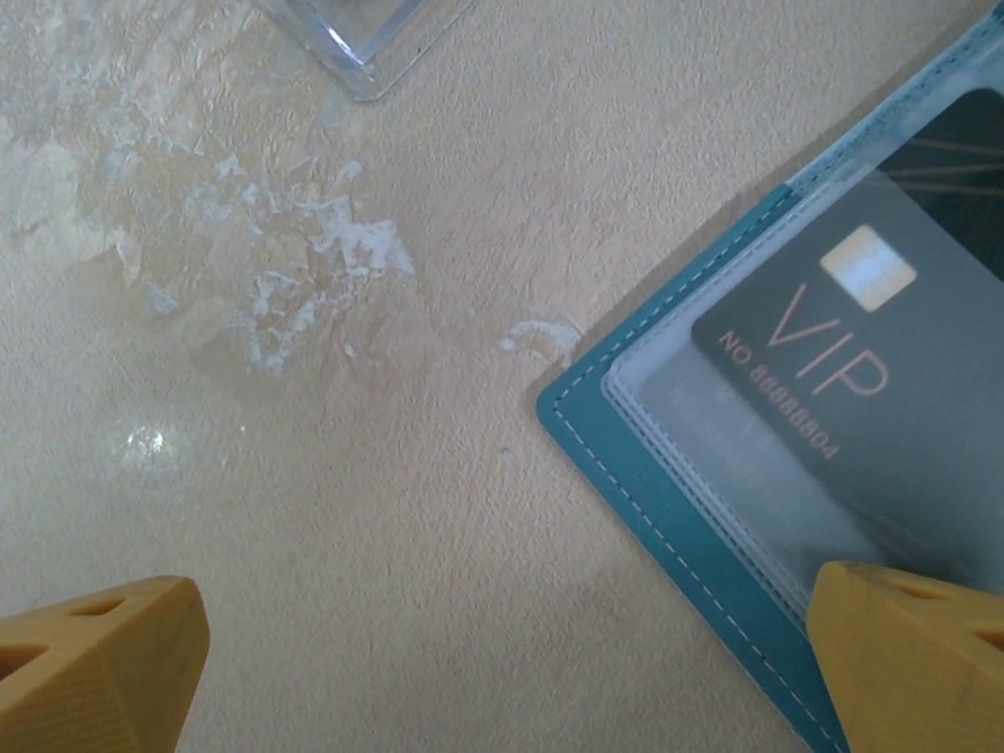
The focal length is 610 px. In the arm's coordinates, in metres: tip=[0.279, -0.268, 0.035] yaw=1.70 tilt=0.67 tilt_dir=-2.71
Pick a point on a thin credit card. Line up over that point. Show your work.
Thin credit card: pixel (858, 341)
Going straight down, the gripper lands at: (525, 577)
Error right in the image ≈ 0.058 m
Error up in the image ≈ 0.040 m
Image right, in the arm's axes = (cos(yaw), sin(yaw)) = (cos(1.70), sin(1.70)) = (-0.129, 0.992)
Image up, in the arm's axes = (-sin(yaw), cos(yaw)) = (-0.992, -0.129)
Move = error right × image right + error up × image up = 0.058 × (-0.129, 0.992) + 0.040 × (-0.992, -0.129) = (-0.047, 0.052) m
Goal = tip + move = (0.279, -0.268) + (-0.047, 0.052) = (0.232, -0.216) m
Length of the move = √((-0.047)² + 0.052²) = 0.070 m
Lined up before the move (within 0.02 m)? 0.070 ≥ 0.02, so no
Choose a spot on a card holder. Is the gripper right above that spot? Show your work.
Card holder: pixel (793, 414)
Going straight down, the gripper lands at: (525, 577)
Error right in the image ≈ 0.046 m
Error up in the image ≈ 0.028 m
Image right, in the arm's axes = (cos(yaw), sin(yaw)) = (cos(1.70), sin(1.70)) = (-0.129, 0.992)
Image up, in the arm's axes = (-sin(yaw), cos(yaw)) = (-0.992, -0.129)
Move = error right × image right + error up × image up = 0.046 × (-0.129, 0.992) + 0.028 × (-0.992, -0.129) = (-0.034, 0.042) m
Goal = tip + move = (0.279, -0.268) + (-0.034, 0.042) = (0.245, -0.226) m
Length of the move = √((-0.034)² + 0.042²) = 0.054 m
Lined up (within 0.02 m)? 0.054 ≥ 0.02, so no
